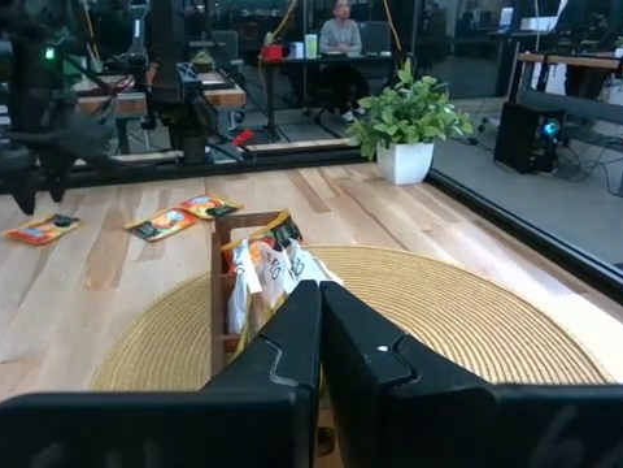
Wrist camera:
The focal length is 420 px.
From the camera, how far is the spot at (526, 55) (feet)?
10ft
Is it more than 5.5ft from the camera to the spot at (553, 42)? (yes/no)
yes
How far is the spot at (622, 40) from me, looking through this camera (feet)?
9ft
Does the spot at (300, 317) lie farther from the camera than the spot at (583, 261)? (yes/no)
no
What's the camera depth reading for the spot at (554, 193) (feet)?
9ft
